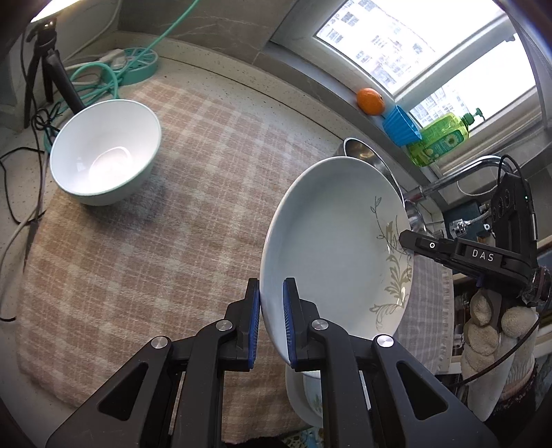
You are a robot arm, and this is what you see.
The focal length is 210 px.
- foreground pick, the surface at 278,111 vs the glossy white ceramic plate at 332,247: the glossy white ceramic plate at 332,247
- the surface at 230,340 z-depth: 7.2 cm
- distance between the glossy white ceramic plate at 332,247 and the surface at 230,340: 12.4 cm
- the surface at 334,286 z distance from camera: 17.2 cm
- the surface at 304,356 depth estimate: 6.5 cm
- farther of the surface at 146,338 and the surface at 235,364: the surface at 146,338
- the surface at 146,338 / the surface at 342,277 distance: 18.5 cm
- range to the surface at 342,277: 17.7 cm
